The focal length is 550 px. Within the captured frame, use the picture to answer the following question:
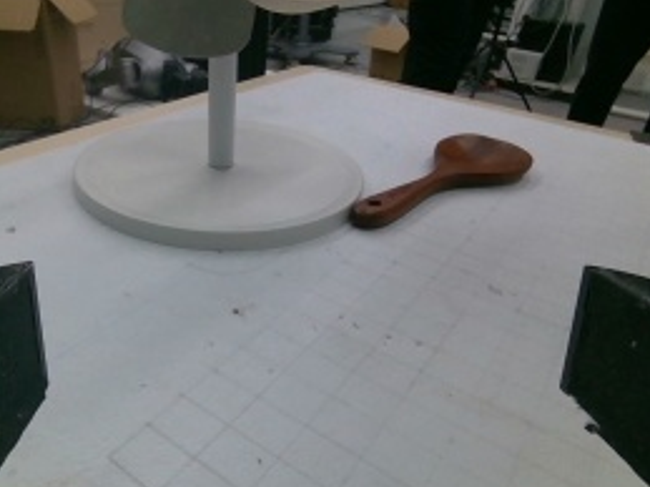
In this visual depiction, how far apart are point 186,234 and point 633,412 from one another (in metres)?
0.26

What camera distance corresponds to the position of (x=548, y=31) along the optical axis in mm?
3490

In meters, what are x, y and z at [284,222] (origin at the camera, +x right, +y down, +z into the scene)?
(-0.025, -0.013, 0.332)

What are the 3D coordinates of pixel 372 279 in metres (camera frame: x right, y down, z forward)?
(0.025, 0.020, 0.311)

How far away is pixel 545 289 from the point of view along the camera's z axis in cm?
32.5

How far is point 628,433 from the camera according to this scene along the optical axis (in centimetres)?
8.3

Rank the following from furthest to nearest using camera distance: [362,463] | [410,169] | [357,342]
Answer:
[410,169], [357,342], [362,463]

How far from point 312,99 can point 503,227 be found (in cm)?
30.3

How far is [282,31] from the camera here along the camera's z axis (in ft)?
12.87

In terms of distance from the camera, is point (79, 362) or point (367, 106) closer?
point (79, 362)

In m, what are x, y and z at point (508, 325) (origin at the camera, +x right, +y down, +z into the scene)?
(0.092, 0.042, 0.291)

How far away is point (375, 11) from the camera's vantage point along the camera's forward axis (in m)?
5.58

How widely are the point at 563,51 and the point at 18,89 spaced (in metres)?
3.06

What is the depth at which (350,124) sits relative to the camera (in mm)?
552

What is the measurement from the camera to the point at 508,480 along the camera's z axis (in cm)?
20.7

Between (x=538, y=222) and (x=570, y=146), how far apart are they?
0.20m

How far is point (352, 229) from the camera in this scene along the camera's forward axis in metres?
0.36

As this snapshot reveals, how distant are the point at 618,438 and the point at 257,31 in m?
1.52

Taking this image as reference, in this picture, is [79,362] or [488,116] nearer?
[79,362]

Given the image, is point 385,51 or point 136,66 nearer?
point 136,66

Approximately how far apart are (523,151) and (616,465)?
0.31 metres

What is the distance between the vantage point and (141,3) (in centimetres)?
31.2

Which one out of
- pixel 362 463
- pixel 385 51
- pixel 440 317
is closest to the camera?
pixel 362 463
